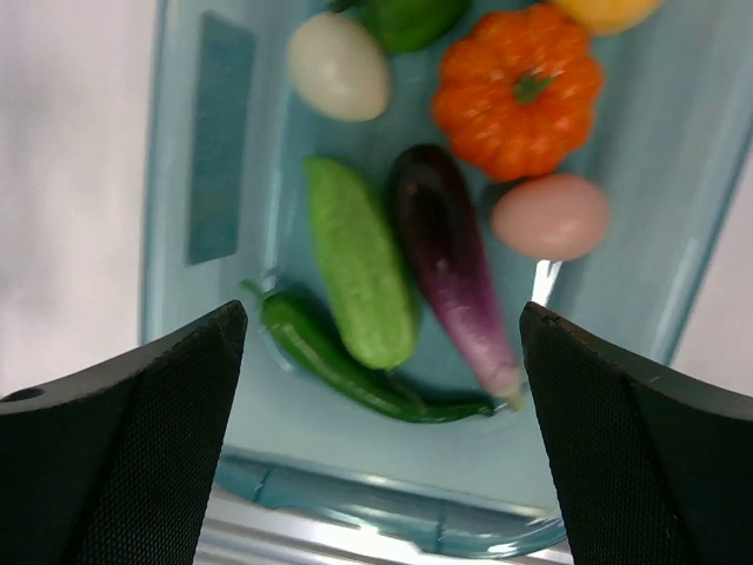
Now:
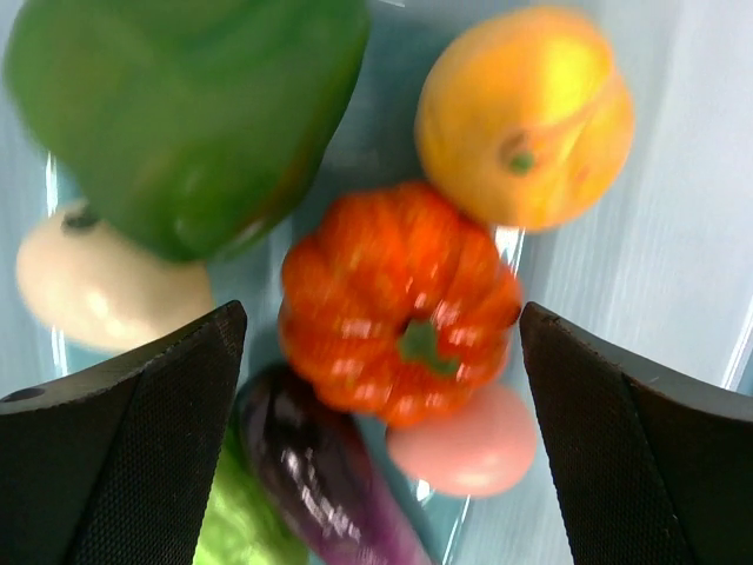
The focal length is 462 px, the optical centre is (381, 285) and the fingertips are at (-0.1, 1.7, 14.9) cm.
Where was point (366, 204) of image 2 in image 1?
[502, 12]
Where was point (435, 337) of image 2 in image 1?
[539, 87]
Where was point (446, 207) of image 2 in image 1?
[554, 11]
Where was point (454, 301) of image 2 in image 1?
[554, 63]
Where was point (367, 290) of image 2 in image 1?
[497, 53]
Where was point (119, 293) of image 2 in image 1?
[344, 65]
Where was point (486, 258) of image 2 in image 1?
[578, 42]
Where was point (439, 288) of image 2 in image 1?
[544, 54]
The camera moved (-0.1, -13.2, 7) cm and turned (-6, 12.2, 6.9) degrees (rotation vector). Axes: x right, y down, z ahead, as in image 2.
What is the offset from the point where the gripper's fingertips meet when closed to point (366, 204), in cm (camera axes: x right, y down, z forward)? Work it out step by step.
In image 1: (502, 12)
Lens distortion: small
Corrected for the turn = (502, 12) rotated by (6, -12.2, -6.9) degrees = (368, -57)
Shift in y = -57 - 204 = -261 px
Pixels from centre = -57 - 285 = -342 px
Depth = (focal length * move down - pixels from centre * move ahead) / shift = (462 * (-13.2) - (-342) * 7) / (-261) = (-6098.4 - (-2394)) / (-261) = -3704.4 / (-261) = 14.2 cm
Right of the camera = (x - centre x) * depth / focal length = (366 - 381) * 14.2 / 462 = -0.5 cm
Down from the camera = (y - centre y) * depth / focal length = (204 - 285) * 14.2 / 462 = -2.5 cm
Offset = (right, down, depth) - fingertips = (-0.5, -2.5, 14.2) - (-0.1, 1.7, 14.9) = (-0.4, -4.2, -0.7) cm
Between the fingers? no
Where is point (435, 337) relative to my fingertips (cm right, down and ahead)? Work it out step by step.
In image 1: (539, 87)
Lens distortion: small
Corrected for the turn = (539, 87) rotated by (6, -12.2, -6.9) degrees = (413, 25)
Shift in y = 25 - 337 = -312 px
Pixels from centre = 25 - 285 = -260 px
Depth = (focal length * move down - pixels from centre * move ahead) / shift = (462 * (-13.2) - (-260) * 7) / (-312) = (-6098.4 - (-1820)) / (-312) = -4278.4 / (-312) = 13.7 cm
Right of the camera = (x - centre x) * depth / focal length = (435 - 381) * 13.7 / 462 = 1.6 cm
Down from the camera = (y - centre y) * depth / focal length = (337 - 285) * 13.7 / 462 = 1.5 cm
Offset = (right, down, depth) - fingertips = (1.6, 1.5, 13.7) - (-0.1, 1.7, 14.9) = (1.7, -0.2, -1.2) cm
Between the fingers? maybe
